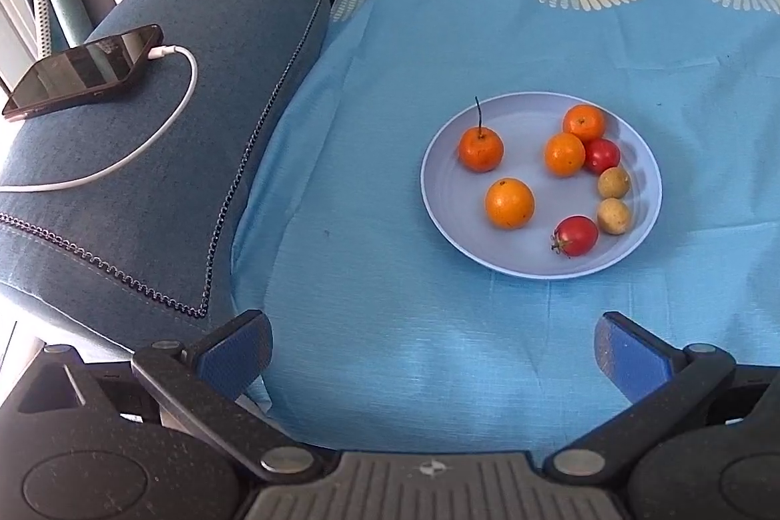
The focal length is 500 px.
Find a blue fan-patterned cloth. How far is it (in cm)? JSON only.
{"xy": [404, 348], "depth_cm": 32.7}
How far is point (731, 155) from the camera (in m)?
0.397
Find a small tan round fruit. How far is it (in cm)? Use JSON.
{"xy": [615, 217], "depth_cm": 35.1}
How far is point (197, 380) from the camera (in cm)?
8.0
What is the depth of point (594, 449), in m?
0.063
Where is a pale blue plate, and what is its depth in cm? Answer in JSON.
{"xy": [522, 118], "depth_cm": 44.0}
